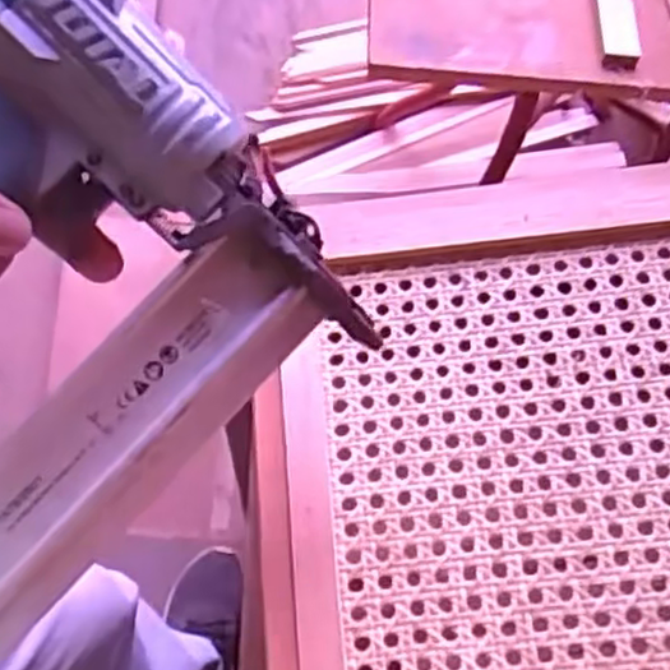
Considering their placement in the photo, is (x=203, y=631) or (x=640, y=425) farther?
(x=203, y=631)

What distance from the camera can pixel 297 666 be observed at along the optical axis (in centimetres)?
41.1

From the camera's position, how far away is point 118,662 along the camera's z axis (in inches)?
31.04

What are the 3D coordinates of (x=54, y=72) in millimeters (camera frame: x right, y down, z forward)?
(-108, -101, 338)

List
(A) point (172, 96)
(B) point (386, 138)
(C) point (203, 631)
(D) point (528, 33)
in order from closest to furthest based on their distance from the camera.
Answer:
1. (A) point (172, 96)
2. (D) point (528, 33)
3. (C) point (203, 631)
4. (B) point (386, 138)

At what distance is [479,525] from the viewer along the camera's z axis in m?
0.43

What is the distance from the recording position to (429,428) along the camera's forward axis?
453 millimetres

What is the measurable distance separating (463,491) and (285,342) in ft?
0.44

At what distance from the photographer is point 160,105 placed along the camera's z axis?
342 millimetres

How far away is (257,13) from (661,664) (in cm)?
133.5

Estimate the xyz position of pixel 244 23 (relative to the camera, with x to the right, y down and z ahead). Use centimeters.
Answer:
(-15.1, -51.9, 146.6)

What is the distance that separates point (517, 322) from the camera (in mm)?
473

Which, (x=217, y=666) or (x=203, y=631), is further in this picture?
(x=203, y=631)

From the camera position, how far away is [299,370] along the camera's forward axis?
0.48 metres

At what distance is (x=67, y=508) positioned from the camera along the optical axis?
1.150ft

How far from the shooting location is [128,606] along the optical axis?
2.638 ft

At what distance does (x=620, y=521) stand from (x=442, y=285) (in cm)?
15.6

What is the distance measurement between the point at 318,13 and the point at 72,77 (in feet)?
4.74

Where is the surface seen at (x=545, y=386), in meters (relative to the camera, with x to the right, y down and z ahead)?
(0.110, 0.027, 0.456)

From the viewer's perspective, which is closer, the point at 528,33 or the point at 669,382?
the point at 669,382

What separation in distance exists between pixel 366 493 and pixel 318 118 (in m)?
1.00

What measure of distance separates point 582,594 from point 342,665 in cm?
11.8

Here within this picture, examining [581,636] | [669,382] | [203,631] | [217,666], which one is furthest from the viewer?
[203,631]
